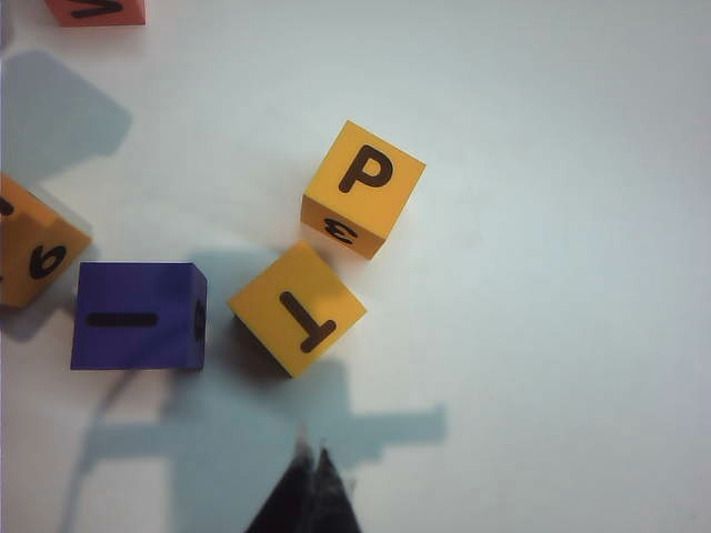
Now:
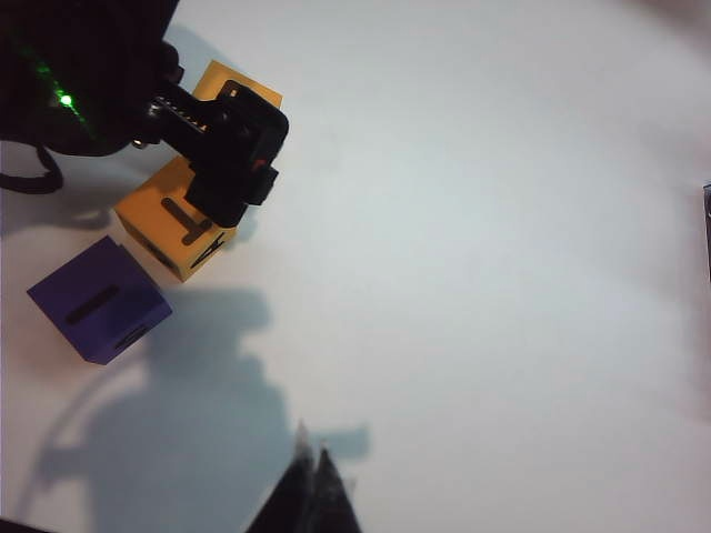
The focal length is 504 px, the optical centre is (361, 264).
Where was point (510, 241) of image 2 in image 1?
[687, 342]
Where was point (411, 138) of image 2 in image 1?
[568, 205]
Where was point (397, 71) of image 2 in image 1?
[554, 121]
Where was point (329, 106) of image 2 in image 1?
[470, 163]
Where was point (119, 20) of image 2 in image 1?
moved
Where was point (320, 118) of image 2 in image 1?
[459, 179]
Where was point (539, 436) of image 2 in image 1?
out of view
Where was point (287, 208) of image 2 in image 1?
[414, 290]
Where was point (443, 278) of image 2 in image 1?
[601, 387]
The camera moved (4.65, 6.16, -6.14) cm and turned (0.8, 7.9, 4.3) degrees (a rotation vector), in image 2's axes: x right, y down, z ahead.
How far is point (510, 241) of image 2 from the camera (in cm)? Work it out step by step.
Match in image 1: (687, 342)
Lens distortion: small
With the camera's turn undone = (687, 342) rotated by (-0.8, -7.9, -4.3) degrees = (601, 323)
Disparity in x = 601 - 510 = 91 px
Pixels from centre = 601 - 361 = 240 px
Depth = (focal length * move right - pixels from centre * move ahead) / disparity = (504 * 4.65 - 240 * (-6.14)) / 91 = (2343.6 - (-1473.6)) / 91 = 3817.2 / 91 = 41.9 cm
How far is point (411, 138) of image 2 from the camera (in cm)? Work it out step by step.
Match in image 1: (568, 205)
Lens distortion: small
With the camera's turn undone = (568, 205) rotated by (-0.8, -7.9, -4.3) degrees = (486, 202)
Disparity in x = 486 - 411 = 75 px
Pixels from centre = 486 - 361 = 125 px
Depth = (focal length * move right - pixels from centre * move ahead) / disparity = (504 * 4.65 - 125 * (-6.14)) / 75 = (2343.6 - (-767.5)) / 75 = 3111.1 / 75 = 41.5 cm
